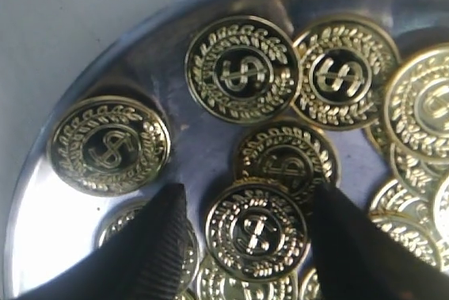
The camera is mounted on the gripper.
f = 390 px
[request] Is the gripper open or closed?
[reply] Open
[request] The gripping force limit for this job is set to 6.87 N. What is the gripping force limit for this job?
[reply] 6.87 N
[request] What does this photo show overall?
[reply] Many shiny gold-coloured coins with dollar signs and leafy wreath designs lie on a reflective, silvery round surface, some of them overlapping. Two dark gripper fingers reach in from the bottom of the view, around a coin. A plain grey surface is visible at the upper left.
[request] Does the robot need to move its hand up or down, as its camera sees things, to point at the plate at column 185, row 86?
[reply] up
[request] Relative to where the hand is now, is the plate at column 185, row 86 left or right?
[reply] left
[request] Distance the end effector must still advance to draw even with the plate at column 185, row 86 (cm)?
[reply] 0.9 centimetres
